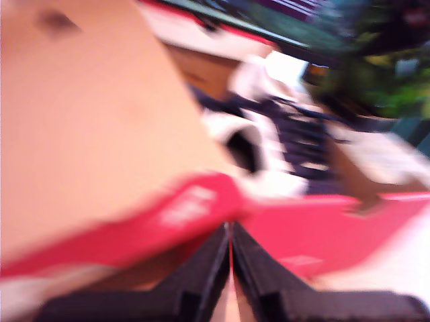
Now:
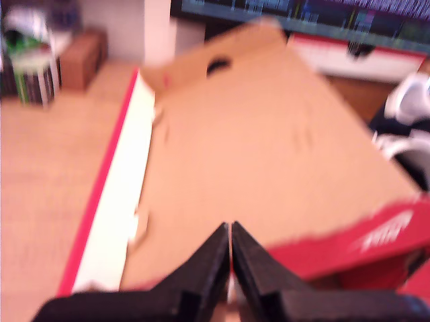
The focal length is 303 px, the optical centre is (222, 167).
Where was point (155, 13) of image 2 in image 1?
out of view
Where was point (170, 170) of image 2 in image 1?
out of view
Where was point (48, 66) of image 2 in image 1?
out of view
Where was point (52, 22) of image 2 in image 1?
out of view
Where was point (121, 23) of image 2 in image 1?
out of view
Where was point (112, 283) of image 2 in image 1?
out of view
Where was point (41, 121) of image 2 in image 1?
out of view
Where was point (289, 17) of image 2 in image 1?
out of view
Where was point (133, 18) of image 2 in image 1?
out of view
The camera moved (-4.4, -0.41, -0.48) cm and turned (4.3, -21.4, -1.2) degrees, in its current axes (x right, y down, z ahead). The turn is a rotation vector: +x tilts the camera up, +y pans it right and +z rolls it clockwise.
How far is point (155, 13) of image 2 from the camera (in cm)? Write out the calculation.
Same point in image 1: out of view, so can't triangulate
Estimated depth ~ 52.0 cm
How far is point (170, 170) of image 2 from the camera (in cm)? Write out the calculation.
Same point in image 1: out of view, so can't triangulate
Estimated depth ~ 29.8 cm
